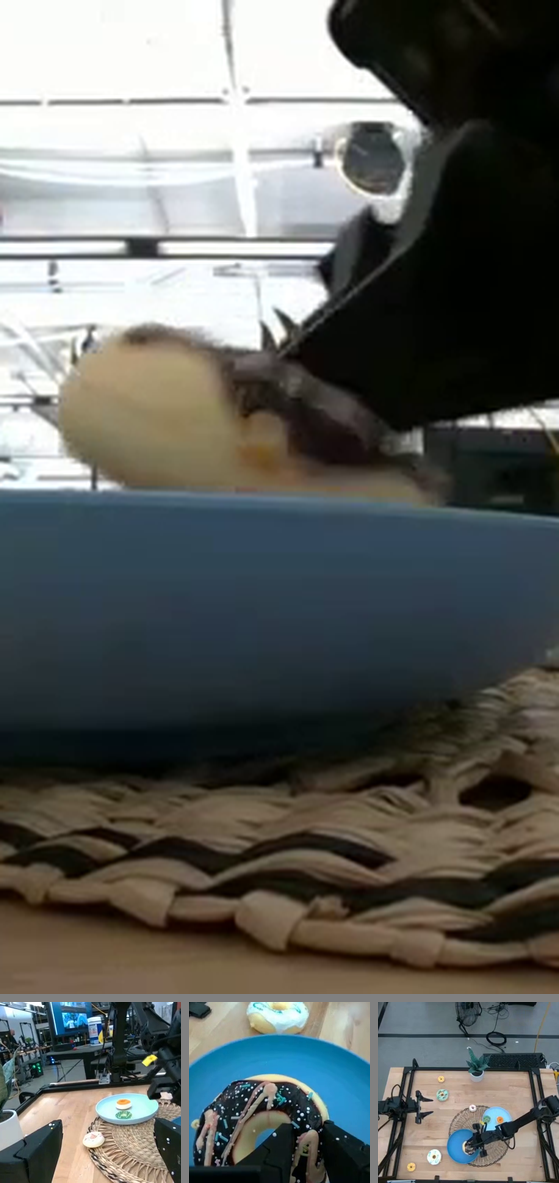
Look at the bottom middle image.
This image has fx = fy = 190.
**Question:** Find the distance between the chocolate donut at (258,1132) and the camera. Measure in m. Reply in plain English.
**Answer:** The depth is 0.103 m.

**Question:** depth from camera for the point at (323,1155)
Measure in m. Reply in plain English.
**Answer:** It's 0.096 m away.

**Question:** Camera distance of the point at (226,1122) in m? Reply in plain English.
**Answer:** Its depth is about 0.099 m.

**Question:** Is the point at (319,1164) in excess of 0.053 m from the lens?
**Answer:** Yes

